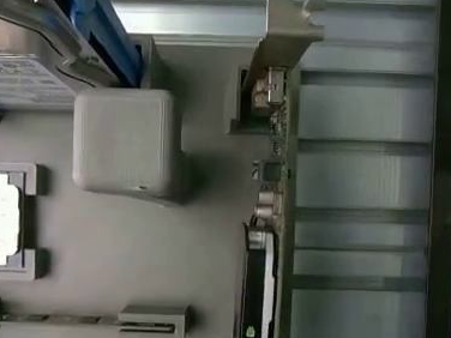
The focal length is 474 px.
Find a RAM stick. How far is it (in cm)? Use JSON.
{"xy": [52, 320], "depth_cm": 25.6}
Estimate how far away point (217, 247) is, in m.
0.27
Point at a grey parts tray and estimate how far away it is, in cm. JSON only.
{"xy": [207, 249], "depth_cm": 27.4}
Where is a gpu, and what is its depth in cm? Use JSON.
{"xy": [259, 312], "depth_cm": 19.9}
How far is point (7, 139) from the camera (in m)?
0.27
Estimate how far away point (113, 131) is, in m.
0.13
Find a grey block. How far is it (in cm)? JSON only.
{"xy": [127, 140], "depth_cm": 13.0}
